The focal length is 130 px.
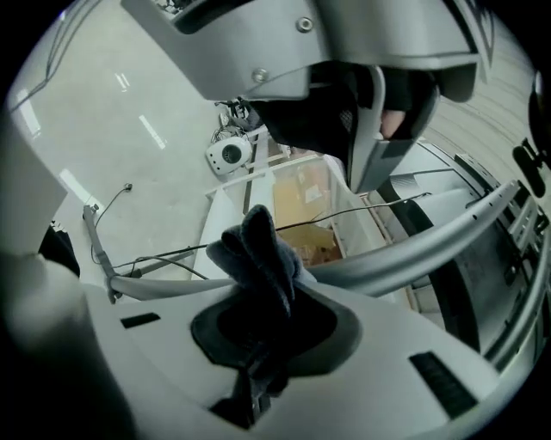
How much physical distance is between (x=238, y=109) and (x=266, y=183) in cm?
211.4

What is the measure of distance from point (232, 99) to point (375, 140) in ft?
9.404

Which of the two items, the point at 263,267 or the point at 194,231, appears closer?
the point at 263,267

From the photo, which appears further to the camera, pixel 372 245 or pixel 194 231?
pixel 194 231

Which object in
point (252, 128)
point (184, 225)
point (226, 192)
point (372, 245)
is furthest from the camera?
point (252, 128)

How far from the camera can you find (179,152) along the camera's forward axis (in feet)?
2.849

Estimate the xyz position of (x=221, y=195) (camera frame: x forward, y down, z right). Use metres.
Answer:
(1.009, -0.177, -0.463)

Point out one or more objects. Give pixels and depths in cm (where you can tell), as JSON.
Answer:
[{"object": "stand", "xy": [421, 241]}, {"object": "cloth", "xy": [255, 248], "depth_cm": 7.5}]

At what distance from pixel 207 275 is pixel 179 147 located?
1.050m

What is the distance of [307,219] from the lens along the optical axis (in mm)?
551

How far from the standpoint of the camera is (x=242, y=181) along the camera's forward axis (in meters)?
0.999

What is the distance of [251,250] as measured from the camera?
0.074 metres

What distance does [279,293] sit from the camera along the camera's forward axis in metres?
0.075

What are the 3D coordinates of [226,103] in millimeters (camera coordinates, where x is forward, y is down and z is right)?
(1781, -2016, -911)

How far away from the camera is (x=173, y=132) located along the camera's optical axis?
2.675ft

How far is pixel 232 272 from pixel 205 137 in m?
1.695

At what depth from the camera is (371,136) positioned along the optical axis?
72mm

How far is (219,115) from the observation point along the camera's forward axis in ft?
5.322
